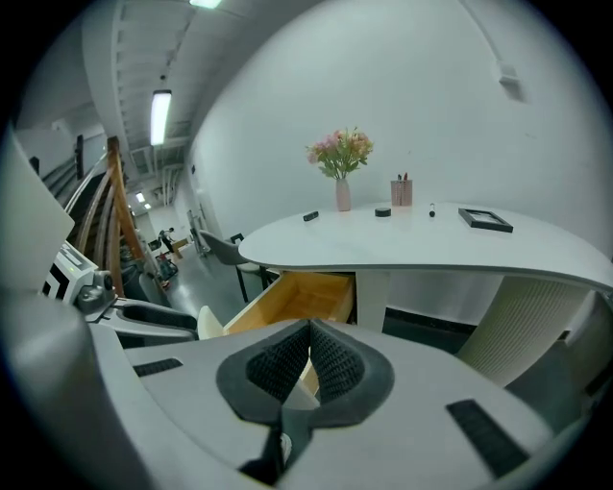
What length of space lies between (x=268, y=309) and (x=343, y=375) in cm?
38.5

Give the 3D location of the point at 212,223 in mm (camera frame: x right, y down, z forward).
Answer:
(-1740, -401, 2432)

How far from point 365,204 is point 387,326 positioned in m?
0.791

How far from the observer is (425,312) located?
695 mm

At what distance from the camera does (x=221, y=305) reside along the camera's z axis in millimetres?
1379

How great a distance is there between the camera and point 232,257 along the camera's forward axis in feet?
2.929

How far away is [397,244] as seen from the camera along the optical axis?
23.8 cm

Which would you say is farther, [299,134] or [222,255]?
[222,255]

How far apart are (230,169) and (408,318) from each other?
6.961 feet

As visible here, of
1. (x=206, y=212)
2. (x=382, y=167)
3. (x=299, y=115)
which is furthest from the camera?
(x=206, y=212)

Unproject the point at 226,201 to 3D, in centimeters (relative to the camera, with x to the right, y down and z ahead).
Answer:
(-105.6, -57.5, 174.1)

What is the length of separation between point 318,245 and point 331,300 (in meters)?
0.240

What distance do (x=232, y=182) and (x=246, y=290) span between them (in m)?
1.240

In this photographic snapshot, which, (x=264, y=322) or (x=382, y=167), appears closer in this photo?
(x=264, y=322)

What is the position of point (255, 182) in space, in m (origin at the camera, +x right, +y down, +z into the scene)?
(-0.469, -0.573, 1.230)

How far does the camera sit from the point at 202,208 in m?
2.587

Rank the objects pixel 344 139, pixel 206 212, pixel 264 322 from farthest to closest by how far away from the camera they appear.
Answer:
pixel 206 212
pixel 344 139
pixel 264 322

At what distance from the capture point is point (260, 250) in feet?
1.132

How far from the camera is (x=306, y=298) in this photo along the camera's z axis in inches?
19.51

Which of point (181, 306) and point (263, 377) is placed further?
point (181, 306)

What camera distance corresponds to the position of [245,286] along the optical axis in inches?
64.28

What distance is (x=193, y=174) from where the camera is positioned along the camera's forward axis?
7.551 feet

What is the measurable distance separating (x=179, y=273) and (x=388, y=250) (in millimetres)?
3670
